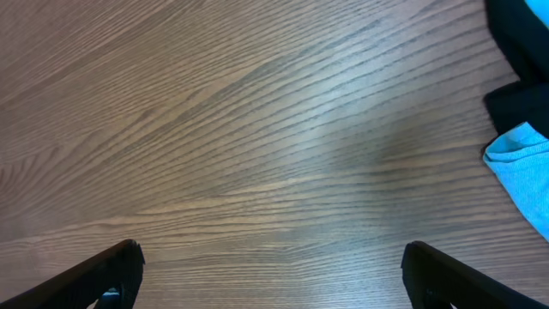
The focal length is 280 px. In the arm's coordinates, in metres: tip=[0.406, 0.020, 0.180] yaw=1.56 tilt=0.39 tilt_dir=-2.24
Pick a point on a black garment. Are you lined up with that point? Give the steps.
Black garment: at (517, 103)
Going straight down, the gripper lands at: (333, 154)
Error right in the image ≈ 0.129 m
Error up in the image ≈ 0.051 m
Image right, in the arm's axes = (cos(yaw), sin(yaw)) = (cos(1.56), sin(1.56)) = (0.011, 1.000)
Image up, in the arm's axes = (-sin(yaw), cos(yaw)) = (-1.000, 0.011)
Move = error right * image right + error up * image up = 0.129 * (0.011, 1.000) + 0.051 * (-1.000, 0.011) = (-0.050, 0.130) m
Goal = tip + move = (0.406, 0.020) + (-0.050, 0.130) = (0.356, 0.150) m
Distance to move = sqrt((-0.050)^2 + 0.130^2) = 0.139 m
Lined up (within 0.02 m)? 0.139 >= 0.02, so no
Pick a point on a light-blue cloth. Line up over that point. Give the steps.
Light-blue cloth: at (517, 153)
Going straight down, the gripper lands at: (333, 154)
Error right in the image ≈ 0.135 m
Error up in the image ≈ 0.016 m
Image right, in the arm's axes = (cos(yaw), sin(yaw)) = (cos(1.56), sin(1.56)) = (0.011, 1.000)
Image up, in the arm's axes = (-sin(yaw), cos(yaw)) = (-1.000, 0.011)
Move = error right * image right + error up * image up = 0.135 * (0.011, 1.000) + 0.016 * (-1.000, 0.011) = (-0.015, 0.135) m
Goal = tip + move = (0.406, 0.020) + (-0.015, 0.135) = (0.391, 0.155) m
Distance to move = sqrt((-0.015)^2 + 0.135^2) = 0.136 m
Lined up to begin with (within 0.02 m)? 0.136 >= 0.02, so no
